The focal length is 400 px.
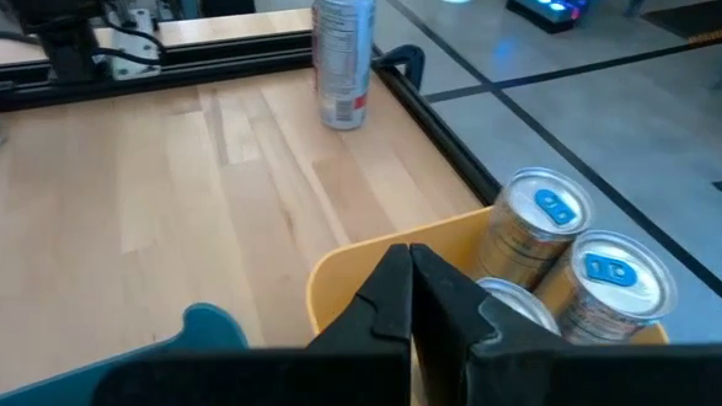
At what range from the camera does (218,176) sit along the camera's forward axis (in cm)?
41.8

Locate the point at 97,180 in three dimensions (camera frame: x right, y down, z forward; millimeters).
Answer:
(-264, -23, 404)

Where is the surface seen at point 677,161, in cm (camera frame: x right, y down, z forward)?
(153.2, -20.0, 186.2)

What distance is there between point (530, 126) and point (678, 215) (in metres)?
0.739

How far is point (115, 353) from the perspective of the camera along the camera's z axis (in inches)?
11.51

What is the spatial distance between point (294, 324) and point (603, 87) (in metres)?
2.563

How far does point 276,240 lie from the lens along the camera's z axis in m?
0.369

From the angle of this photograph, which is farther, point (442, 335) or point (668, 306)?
point (668, 306)

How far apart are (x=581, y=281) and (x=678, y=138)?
2.387 meters

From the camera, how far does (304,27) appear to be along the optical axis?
2.146ft

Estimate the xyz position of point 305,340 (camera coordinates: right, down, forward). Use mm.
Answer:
(-42, 105, 307)

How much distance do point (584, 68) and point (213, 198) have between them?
267.3cm

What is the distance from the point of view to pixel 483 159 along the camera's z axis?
69.33 inches

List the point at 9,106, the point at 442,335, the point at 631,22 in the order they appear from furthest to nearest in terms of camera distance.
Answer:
the point at 631,22 → the point at 9,106 → the point at 442,335

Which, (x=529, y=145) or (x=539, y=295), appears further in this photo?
(x=529, y=145)

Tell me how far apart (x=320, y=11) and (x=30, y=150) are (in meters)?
0.338

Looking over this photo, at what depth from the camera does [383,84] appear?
21.94 inches

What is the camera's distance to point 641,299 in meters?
0.192

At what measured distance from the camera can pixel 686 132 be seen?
2036 mm

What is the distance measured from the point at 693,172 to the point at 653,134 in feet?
0.932

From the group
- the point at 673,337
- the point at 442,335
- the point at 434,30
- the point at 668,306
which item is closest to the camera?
the point at 442,335

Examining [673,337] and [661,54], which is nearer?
[673,337]

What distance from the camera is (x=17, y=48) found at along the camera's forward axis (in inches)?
21.91
